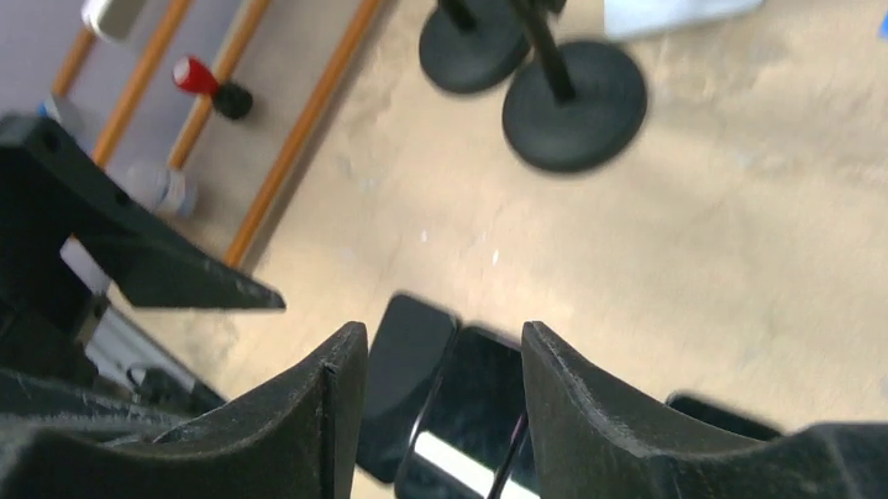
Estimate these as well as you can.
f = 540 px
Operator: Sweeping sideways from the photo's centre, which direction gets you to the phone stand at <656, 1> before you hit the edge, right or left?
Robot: right
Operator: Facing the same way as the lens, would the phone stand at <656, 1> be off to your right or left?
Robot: right
